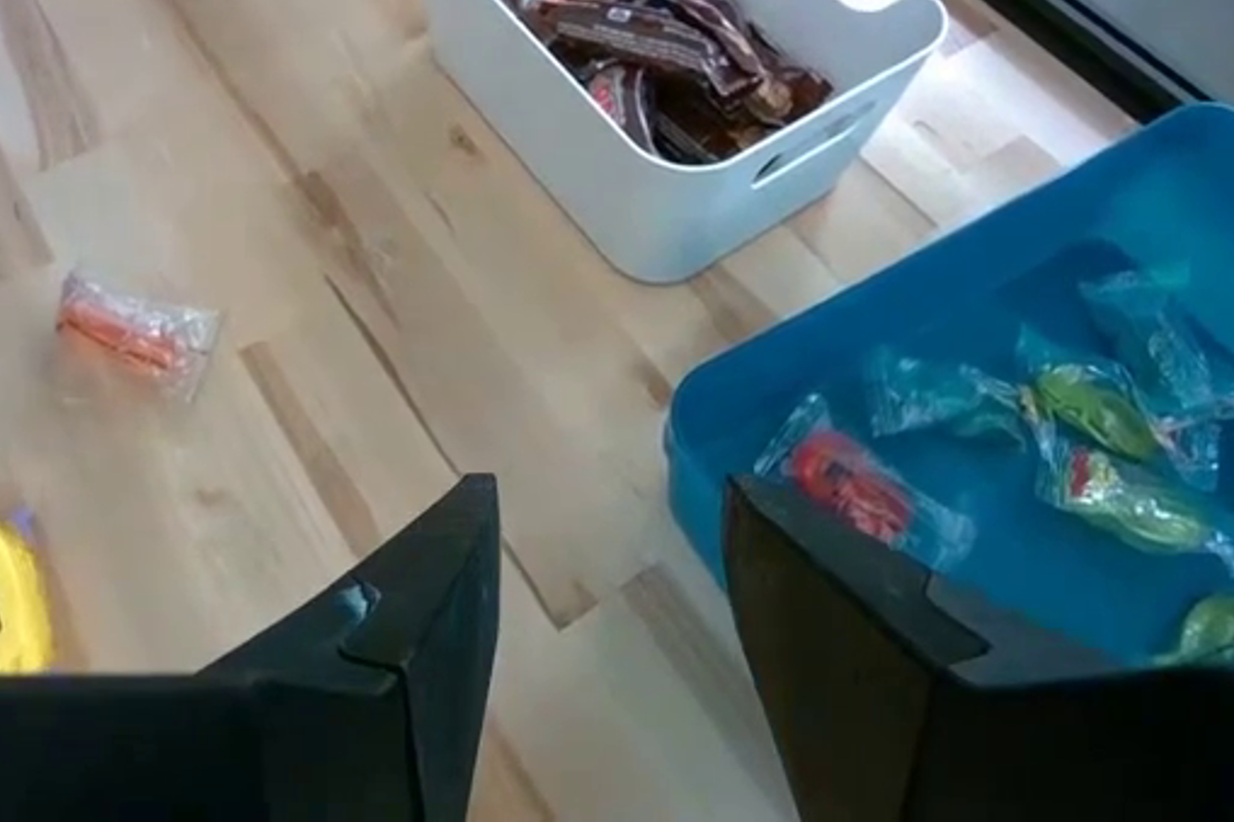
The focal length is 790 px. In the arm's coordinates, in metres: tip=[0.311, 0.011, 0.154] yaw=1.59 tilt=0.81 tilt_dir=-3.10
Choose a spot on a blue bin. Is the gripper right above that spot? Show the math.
Blue bin: at (1046, 265)
Going straight down, the gripper lands at: (601, 659)
Gap right in the picture: about 0.187 m
Gap up in the picture: about 0.155 m
Picture right, in the arm's axes = (cos(yaw), sin(yaw)) = (cos(1.59), sin(1.59)) = (-0.019, 1.000)
Picture up, in the arm's axes = (-sin(yaw), cos(yaw)) = (-1.000, -0.019)
Move = gap right * picture right + gap up * picture up = 0.187 * (-0.019, 1.000) + 0.155 * (-1.000, -0.019) = (-0.159, 0.184) m
Target = tip + move = (0.311, 0.011) + (-0.159, 0.184) = (0.152, 0.195) m
Length of the move = sqrt((-0.159)^2 + 0.184^2) = 0.243 m
Lined up (within 0.02 m)? 0.243 >= 0.02, so no
